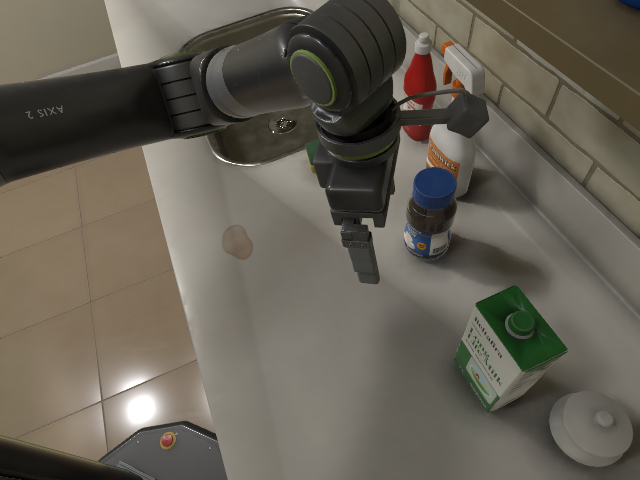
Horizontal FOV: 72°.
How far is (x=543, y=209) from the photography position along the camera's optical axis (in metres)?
0.796

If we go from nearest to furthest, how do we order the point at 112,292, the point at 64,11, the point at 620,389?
the point at 620,389, the point at 112,292, the point at 64,11

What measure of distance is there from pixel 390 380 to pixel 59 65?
9.835ft

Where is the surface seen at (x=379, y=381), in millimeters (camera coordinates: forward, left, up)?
(670, -91, -217)

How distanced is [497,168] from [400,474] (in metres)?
0.595

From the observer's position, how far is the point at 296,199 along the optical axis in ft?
2.932

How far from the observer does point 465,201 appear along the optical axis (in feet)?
2.761

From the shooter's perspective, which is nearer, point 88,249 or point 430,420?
point 430,420

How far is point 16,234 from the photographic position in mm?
2156

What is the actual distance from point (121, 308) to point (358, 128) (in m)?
1.785

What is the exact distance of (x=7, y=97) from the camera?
1.271 ft

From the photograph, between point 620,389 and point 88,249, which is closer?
point 620,389

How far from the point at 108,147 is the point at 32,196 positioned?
224.8 cm

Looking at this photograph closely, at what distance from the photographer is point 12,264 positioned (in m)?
2.051

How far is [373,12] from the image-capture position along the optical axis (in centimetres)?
28.4

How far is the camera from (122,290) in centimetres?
189.8

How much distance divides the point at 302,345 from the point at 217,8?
1.149 metres

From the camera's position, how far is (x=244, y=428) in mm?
654

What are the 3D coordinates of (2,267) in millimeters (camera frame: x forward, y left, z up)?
(2048, 1487, -129)

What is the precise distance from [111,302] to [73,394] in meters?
0.385

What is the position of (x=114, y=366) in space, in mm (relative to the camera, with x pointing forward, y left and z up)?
(1704, 801, -493)

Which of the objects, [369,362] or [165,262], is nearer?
[369,362]

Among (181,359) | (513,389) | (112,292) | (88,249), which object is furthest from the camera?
(88,249)
